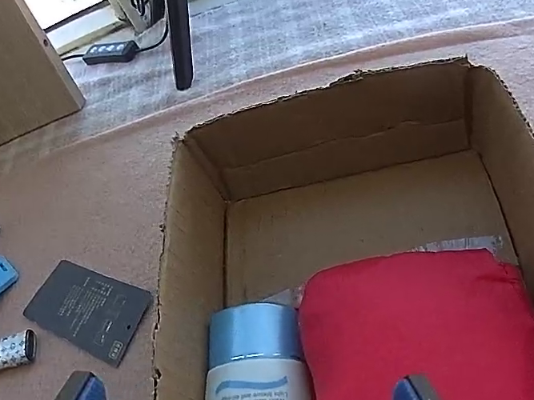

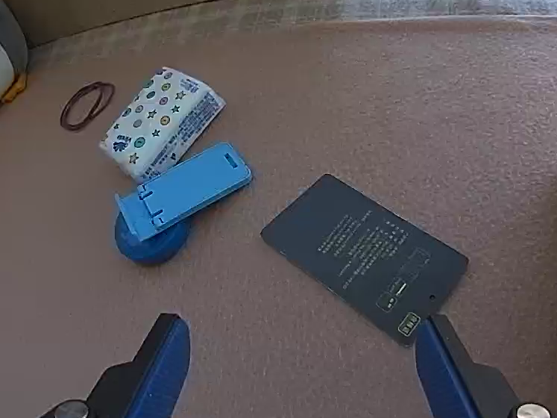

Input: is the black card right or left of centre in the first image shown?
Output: Left
